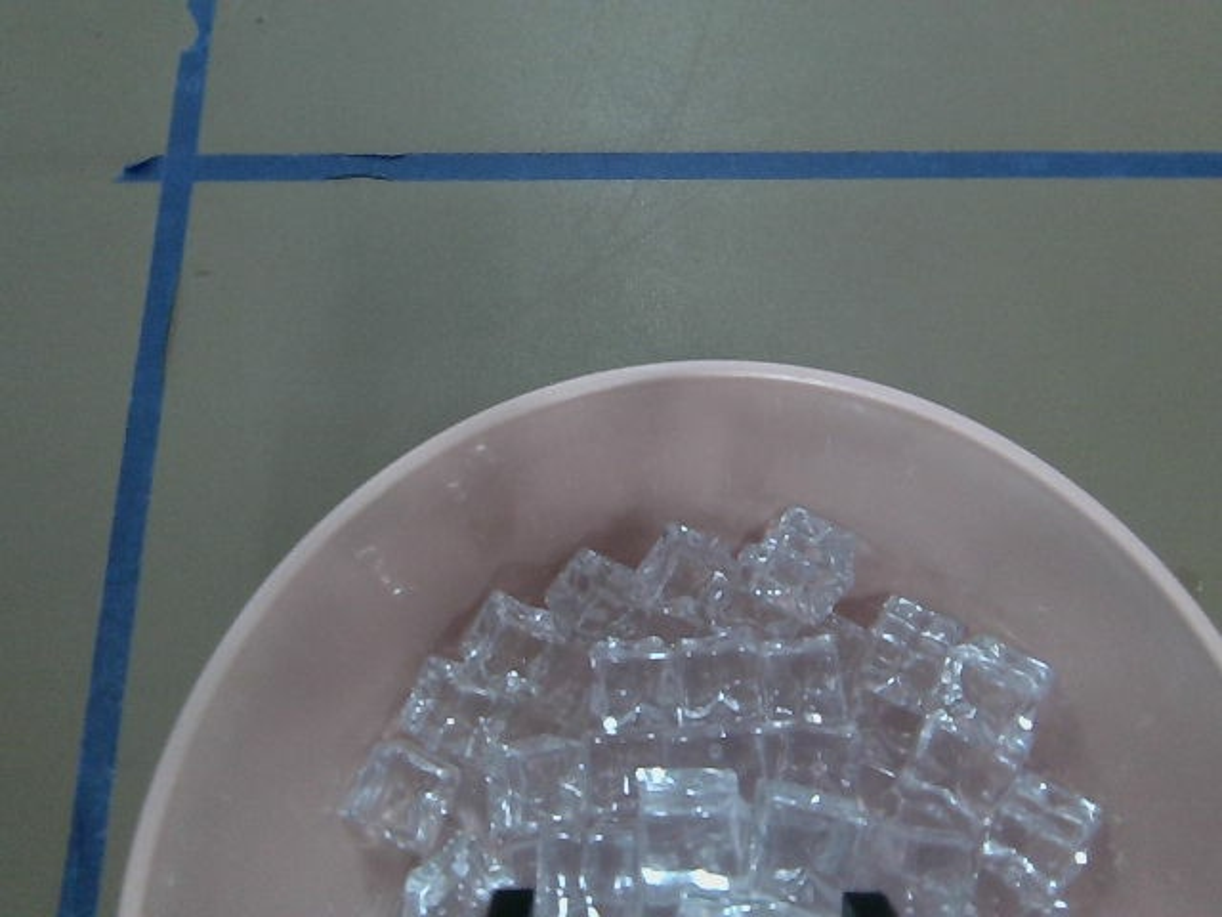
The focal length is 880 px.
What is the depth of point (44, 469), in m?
0.262
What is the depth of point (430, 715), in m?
0.213
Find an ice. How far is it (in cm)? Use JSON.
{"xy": [401, 797], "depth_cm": 20.6}
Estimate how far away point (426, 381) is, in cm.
27.2
